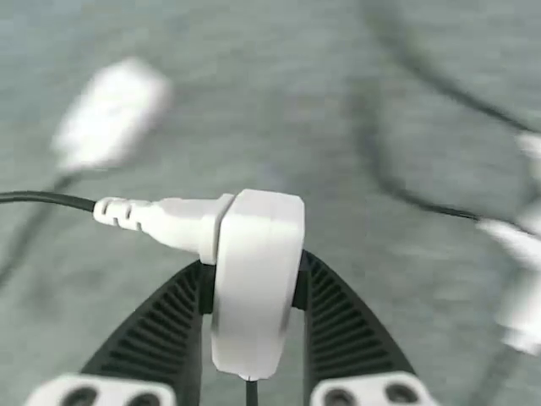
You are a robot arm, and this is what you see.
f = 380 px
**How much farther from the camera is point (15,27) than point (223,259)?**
11.8cm

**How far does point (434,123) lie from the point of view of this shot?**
22.7cm

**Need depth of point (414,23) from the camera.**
23.3cm

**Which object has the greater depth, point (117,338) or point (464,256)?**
point (464,256)

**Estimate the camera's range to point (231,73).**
22.6cm

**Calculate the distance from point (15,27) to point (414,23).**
24.0cm

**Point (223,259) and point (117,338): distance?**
3.3cm

